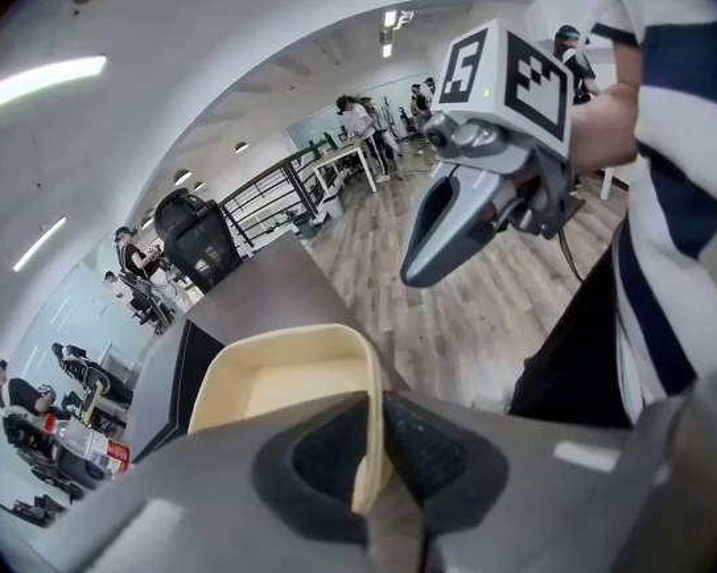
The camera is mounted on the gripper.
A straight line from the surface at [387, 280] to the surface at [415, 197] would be 1.5m long.
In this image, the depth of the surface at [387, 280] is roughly 1.5m.
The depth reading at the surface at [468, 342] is 0.9m.
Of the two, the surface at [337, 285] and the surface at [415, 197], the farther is the surface at [415, 197].
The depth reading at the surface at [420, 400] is 0.1m.
